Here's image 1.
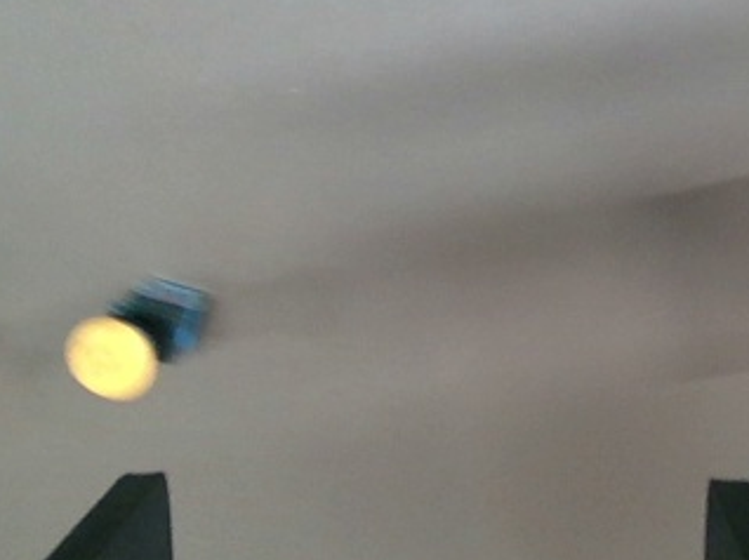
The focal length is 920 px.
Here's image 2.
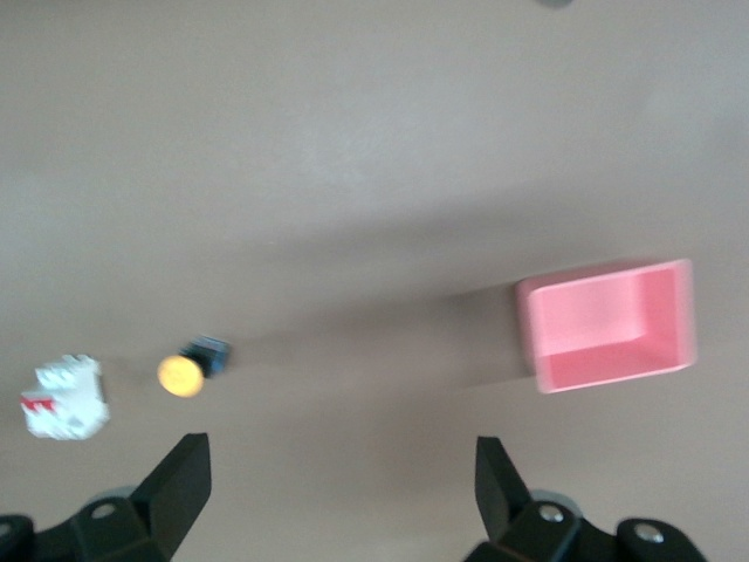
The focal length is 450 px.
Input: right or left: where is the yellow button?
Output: left
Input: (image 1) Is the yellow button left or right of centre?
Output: left
